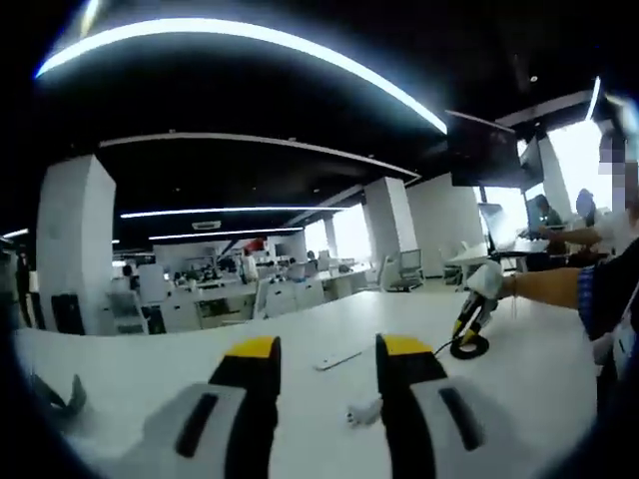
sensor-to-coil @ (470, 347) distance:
0.4 m
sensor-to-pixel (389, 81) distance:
1.7 m
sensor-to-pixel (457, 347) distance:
0.4 m
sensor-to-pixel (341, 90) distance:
2.1 m
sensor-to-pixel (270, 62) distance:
1.5 m
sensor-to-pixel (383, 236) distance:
4.8 m
